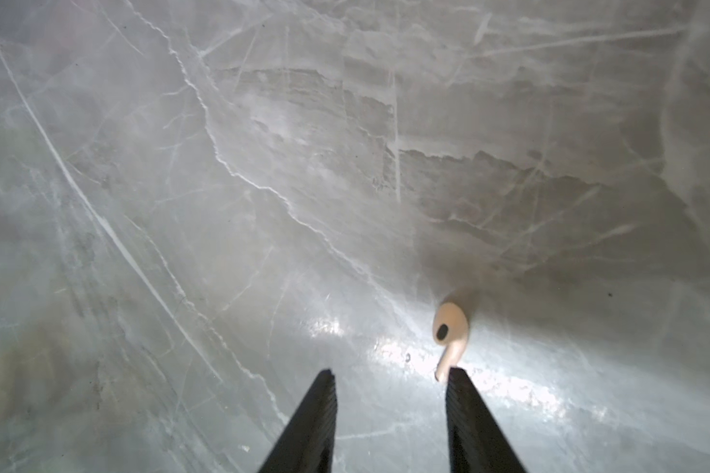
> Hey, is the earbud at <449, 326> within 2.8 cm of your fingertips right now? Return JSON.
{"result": false}
